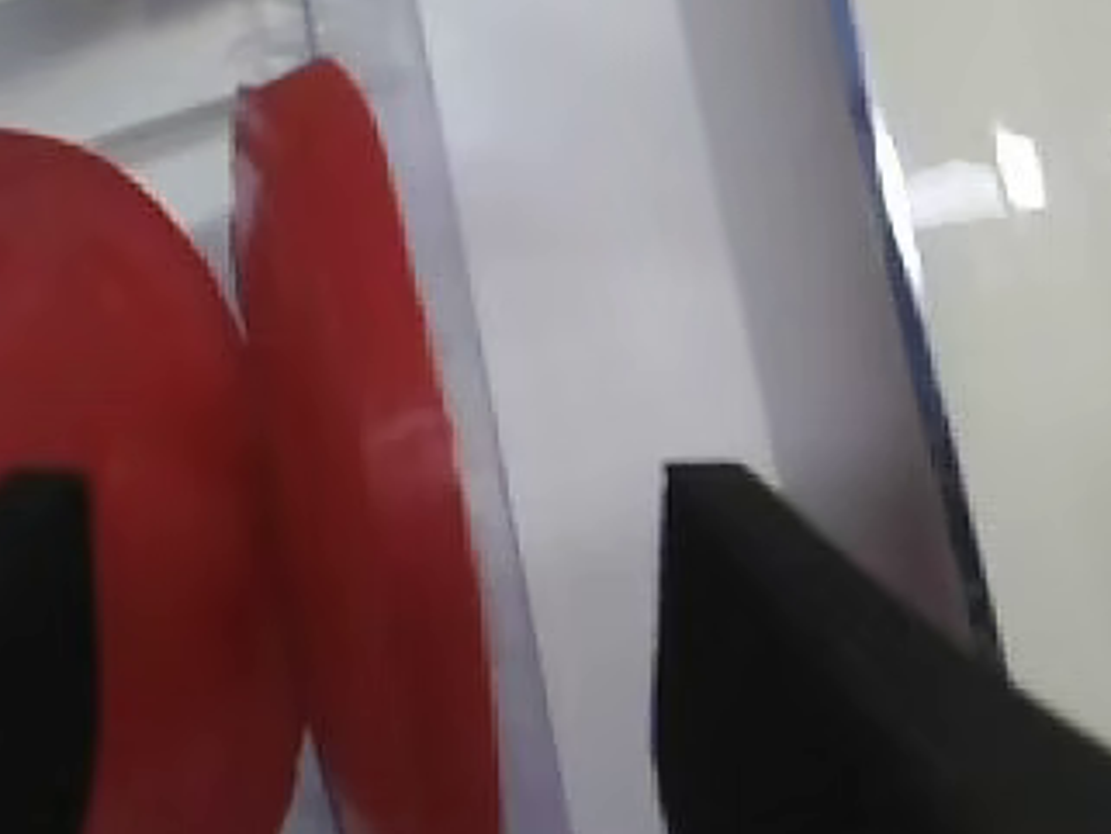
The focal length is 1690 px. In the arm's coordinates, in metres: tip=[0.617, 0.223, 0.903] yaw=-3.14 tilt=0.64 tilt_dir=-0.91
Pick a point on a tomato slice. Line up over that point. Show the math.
Tomato slice: pixel (365, 461)
Where the gripper would land: (437, 570)
Error right in the picture ≈ -0.005 m
Error up in the picture ≈ 0.009 m
Picture right, in the arm's axes = (cos(yaw), sin(yaw)) = (cos(-3.14), sin(-3.14)) = (-1.000, -0.002)
Picture up, in the arm's axes = (-sin(yaw), cos(yaw)) = (0.002, -1.000)
Move = error right × picture right + error up × picture up = -0.005 × (-1.000, -0.002) + 0.009 × (0.002, -1.000) = (0.005, -0.009) m
Goal = tip + move = (0.617, 0.223) + (0.005, -0.009) = (0.622, 0.214) m
Distance to move = √(0.005² + (-0.009)²) = 0.010 m
Lined up to begin with (within 0.02 m)? 0.010 < 0.02, so yes
